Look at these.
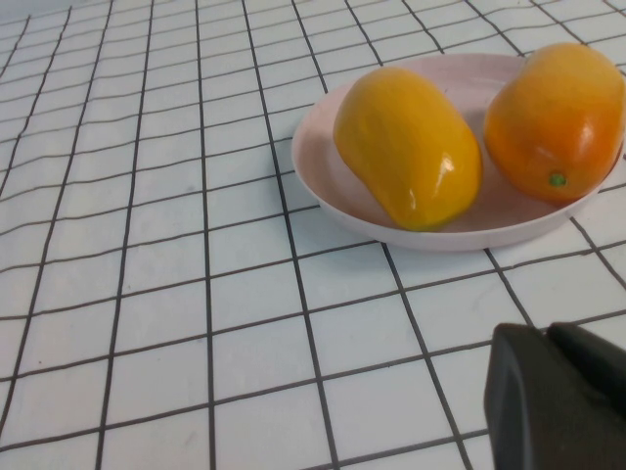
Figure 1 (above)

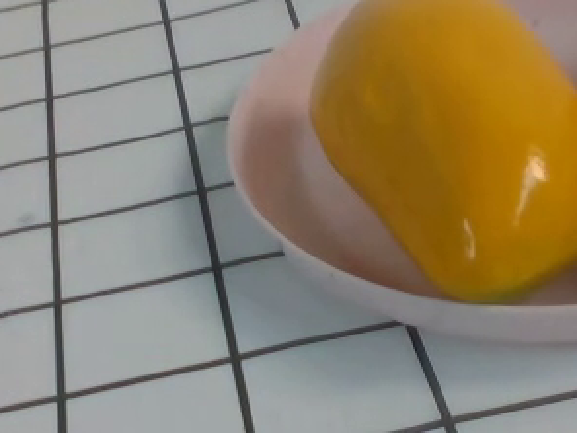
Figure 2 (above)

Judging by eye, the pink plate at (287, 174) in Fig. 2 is 36.9 centimetres from the camera.
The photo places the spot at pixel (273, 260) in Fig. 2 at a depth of 34.9 centimetres.
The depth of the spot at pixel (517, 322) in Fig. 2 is 29.1 centimetres.
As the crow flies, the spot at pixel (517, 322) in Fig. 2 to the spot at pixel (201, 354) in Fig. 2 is 8.7 centimetres.
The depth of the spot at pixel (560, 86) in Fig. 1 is 28.4 centimetres.
